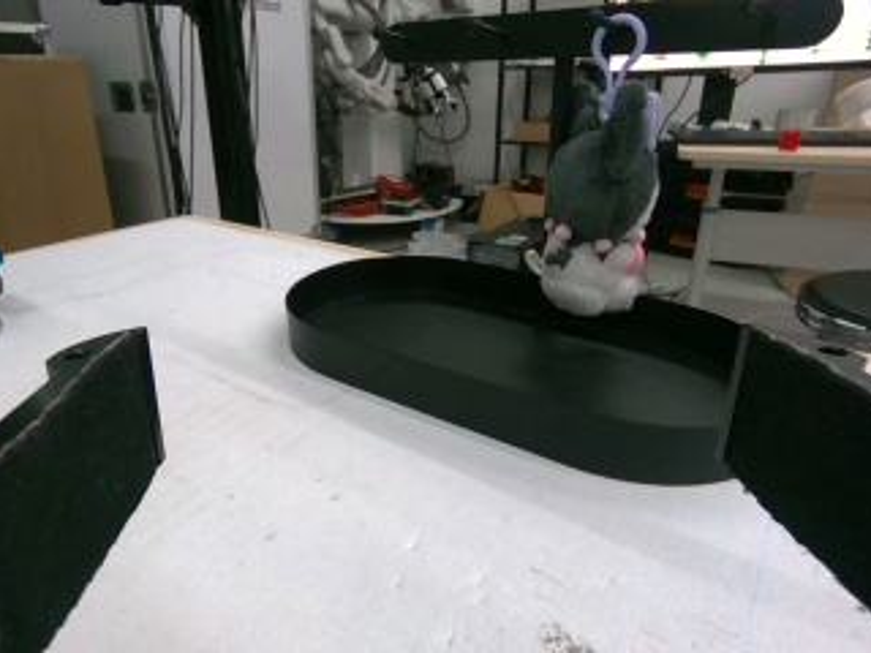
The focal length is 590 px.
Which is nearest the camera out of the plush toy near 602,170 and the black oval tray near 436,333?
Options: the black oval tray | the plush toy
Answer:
the plush toy
